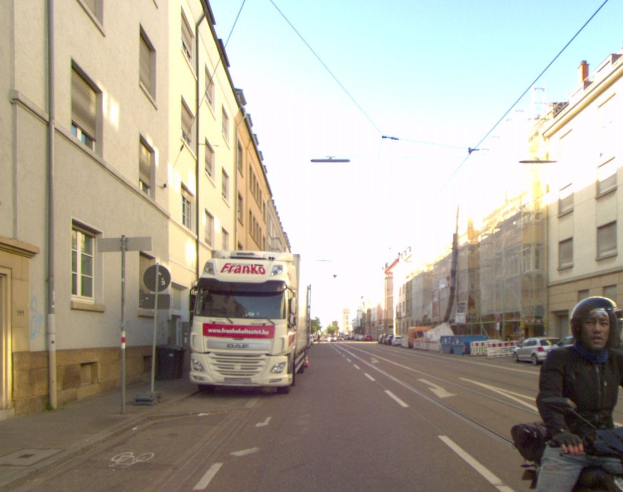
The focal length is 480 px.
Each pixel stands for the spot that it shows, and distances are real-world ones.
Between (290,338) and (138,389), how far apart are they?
4766 mm

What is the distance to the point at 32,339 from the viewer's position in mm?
8890

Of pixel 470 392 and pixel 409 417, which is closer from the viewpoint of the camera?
pixel 409 417

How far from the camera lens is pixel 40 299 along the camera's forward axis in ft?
30.5

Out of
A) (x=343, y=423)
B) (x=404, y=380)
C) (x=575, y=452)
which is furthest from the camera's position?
(x=404, y=380)

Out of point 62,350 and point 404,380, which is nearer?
point 62,350

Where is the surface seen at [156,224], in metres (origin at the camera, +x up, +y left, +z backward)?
(0.56, 4.81, -15.95)

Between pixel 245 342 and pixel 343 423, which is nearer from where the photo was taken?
pixel 343 423

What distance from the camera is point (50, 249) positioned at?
382 inches

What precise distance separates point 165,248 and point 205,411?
7.71m

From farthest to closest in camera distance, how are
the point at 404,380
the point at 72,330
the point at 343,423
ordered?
the point at 404,380 > the point at 72,330 > the point at 343,423

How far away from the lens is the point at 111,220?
12621 mm

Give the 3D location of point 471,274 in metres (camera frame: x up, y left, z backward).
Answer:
(-2.82, -15.43, -45.04)

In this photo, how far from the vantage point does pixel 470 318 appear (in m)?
46.3

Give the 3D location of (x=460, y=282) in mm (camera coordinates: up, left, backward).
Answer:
(-3974, -16206, -50787)

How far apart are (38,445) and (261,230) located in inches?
1423

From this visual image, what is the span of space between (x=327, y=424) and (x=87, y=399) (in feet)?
18.8

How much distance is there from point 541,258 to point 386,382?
19.8 meters

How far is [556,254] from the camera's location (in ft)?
97.0

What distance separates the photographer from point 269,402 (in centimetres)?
1152

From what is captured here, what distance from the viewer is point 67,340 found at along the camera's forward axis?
33.0ft

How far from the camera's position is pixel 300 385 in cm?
1536

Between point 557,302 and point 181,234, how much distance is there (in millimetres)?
22954
